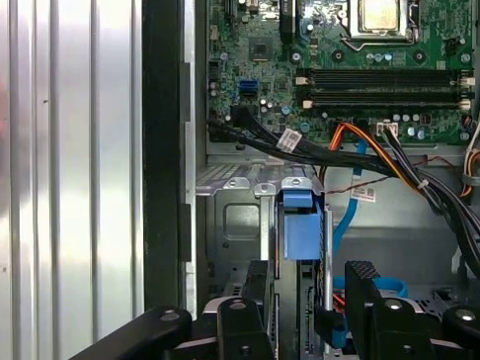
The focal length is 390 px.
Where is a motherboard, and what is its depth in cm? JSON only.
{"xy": [341, 21], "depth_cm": 36.4}
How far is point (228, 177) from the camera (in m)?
0.259
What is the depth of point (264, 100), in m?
0.356
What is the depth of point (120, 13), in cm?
38.5
